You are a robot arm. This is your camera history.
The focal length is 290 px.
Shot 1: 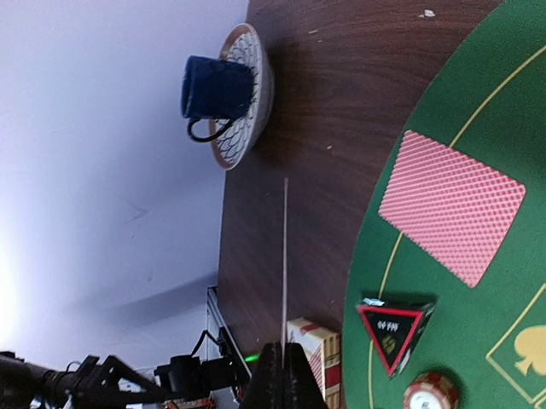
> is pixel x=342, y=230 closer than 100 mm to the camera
No.
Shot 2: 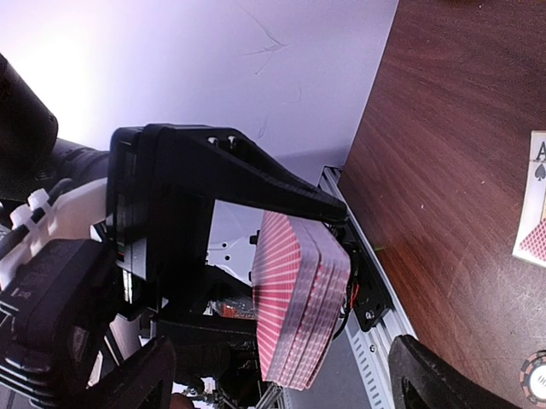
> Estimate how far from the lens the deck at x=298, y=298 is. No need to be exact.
Maybe 86 mm.
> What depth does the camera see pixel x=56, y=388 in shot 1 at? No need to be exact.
I'd estimate 205 mm.
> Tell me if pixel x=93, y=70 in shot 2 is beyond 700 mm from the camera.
No.
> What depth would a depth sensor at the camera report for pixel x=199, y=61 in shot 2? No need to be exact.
Pixel x=199, y=61 in shot 2 sits about 417 mm away.
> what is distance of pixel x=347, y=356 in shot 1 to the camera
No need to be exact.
That's 228 mm.
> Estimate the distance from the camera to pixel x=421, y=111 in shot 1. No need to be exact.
Around 161 mm.
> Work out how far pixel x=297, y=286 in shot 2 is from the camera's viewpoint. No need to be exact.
It's 85 mm away.
